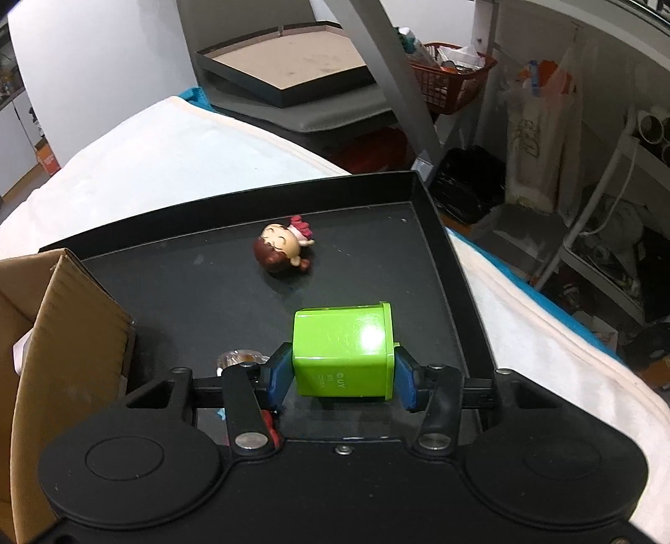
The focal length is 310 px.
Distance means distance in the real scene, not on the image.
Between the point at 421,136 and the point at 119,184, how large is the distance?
0.459 m

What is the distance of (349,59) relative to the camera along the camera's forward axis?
55.6cm

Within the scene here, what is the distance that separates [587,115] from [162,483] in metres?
0.608

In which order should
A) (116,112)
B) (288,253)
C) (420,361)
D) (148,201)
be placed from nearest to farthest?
(420,361) < (288,253) < (148,201) < (116,112)

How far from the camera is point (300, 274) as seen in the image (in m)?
0.220

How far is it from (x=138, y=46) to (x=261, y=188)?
1.432 m

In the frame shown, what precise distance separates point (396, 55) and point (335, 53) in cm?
37.2

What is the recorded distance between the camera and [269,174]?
0.294 meters

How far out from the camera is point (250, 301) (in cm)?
20.8

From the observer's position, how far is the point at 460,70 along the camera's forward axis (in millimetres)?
454

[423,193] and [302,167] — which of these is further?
[302,167]

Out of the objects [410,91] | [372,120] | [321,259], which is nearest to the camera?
[321,259]

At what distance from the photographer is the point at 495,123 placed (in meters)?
0.566

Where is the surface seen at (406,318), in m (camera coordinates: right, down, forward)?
(0.040, 0.028, 0.198)

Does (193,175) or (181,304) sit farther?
(193,175)

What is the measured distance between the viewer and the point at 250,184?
28.8 centimetres

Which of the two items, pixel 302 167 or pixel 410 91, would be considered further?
pixel 410 91

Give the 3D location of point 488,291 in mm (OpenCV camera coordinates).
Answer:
(99, 11, 199)

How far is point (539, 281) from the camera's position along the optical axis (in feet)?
1.798

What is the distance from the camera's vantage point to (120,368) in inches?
6.01

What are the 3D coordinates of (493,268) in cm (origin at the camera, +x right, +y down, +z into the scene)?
(10.8, -0.5, 21.0)

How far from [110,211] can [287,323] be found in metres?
0.284

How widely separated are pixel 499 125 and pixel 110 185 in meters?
0.728
